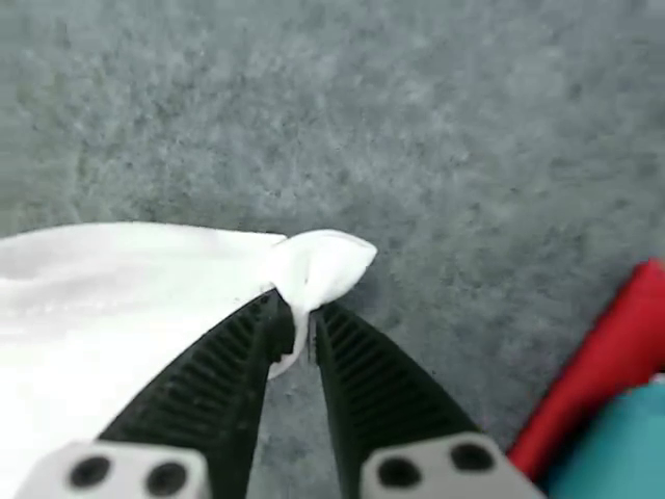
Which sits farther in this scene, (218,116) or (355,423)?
(218,116)

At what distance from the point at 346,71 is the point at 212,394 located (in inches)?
3.58

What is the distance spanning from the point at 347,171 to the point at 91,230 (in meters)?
0.071

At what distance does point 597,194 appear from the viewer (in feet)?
0.473

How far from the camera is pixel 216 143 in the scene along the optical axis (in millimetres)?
133

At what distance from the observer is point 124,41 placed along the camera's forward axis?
0.412ft

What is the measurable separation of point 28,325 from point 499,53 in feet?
0.492

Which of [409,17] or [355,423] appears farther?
[409,17]

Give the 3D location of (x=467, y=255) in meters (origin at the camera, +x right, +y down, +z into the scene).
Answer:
(0.043, 0.004, 0.145)

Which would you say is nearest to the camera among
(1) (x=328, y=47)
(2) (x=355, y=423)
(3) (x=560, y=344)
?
(2) (x=355, y=423)

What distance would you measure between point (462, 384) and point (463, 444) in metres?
0.080

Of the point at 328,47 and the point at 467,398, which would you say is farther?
the point at 467,398

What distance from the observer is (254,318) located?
0.383 ft

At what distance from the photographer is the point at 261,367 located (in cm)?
10.5

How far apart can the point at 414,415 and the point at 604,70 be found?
11.5cm

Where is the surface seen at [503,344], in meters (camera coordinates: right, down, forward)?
(0.057, 0.033, 0.153)

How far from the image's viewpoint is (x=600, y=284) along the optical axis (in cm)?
15.0

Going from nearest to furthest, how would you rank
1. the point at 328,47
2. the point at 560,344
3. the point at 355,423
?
the point at 355,423 → the point at 328,47 → the point at 560,344

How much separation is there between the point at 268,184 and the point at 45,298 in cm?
6.7

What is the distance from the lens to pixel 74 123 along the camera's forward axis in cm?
12.9

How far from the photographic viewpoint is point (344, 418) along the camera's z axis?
3.53 inches

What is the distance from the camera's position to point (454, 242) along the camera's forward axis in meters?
0.144

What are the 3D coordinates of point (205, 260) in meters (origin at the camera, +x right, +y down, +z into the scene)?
(-0.034, 0.005, 0.131)
